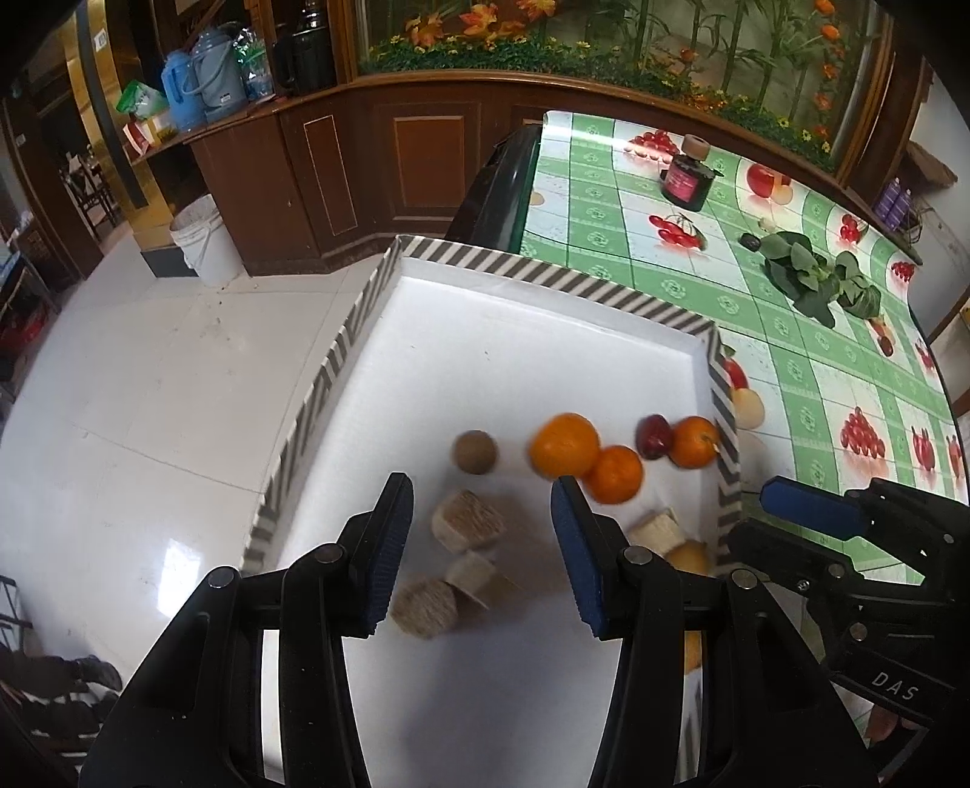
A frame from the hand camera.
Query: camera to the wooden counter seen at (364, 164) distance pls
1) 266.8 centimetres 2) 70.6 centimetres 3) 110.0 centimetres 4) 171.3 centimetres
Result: 3) 110.0 centimetres
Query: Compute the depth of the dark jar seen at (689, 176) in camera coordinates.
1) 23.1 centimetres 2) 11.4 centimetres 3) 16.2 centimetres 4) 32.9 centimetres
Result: 4) 32.9 centimetres
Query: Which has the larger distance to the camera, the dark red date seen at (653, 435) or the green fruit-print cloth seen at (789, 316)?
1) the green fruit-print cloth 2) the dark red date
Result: 1) the green fruit-print cloth
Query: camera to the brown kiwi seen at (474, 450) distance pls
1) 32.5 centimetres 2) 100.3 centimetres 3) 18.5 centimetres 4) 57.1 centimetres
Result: 3) 18.5 centimetres
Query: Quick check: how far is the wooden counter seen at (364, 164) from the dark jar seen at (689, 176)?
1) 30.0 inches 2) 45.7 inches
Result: 2) 45.7 inches
